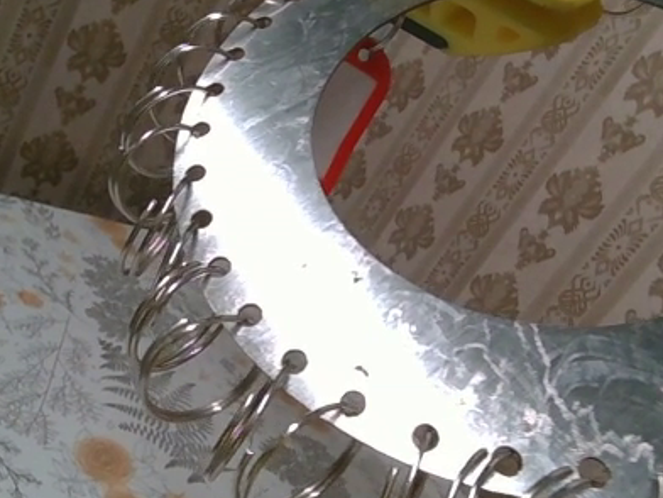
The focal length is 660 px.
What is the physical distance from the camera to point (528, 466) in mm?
90

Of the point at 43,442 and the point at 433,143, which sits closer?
the point at 43,442

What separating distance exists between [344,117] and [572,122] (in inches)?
24.49

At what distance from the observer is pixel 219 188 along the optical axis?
121 mm

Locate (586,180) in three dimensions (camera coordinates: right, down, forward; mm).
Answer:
(259, -69, 692)

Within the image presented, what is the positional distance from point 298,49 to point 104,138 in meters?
0.700

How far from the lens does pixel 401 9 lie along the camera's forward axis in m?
0.150

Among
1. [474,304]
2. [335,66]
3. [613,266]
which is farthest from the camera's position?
[474,304]

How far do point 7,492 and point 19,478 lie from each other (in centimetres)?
1.4

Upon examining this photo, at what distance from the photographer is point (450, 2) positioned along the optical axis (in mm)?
164

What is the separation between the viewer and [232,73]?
139mm

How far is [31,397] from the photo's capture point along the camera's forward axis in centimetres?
43.9

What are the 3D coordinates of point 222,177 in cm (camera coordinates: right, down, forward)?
(-2.0, -1.3, 12.3)

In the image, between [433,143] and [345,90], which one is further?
[433,143]

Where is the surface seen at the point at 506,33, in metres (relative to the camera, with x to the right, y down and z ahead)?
(0.041, -0.051, 0.161)

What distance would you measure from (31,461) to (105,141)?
0.482 meters

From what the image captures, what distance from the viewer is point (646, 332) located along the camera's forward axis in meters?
0.099

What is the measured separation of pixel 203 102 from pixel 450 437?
82 millimetres

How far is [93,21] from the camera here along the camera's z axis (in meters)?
0.704

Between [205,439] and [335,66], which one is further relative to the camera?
[205,439]

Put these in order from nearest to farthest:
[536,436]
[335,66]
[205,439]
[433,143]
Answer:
1. [536,436]
2. [335,66]
3. [205,439]
4. [433,143]

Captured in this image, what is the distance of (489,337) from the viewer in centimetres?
10.0
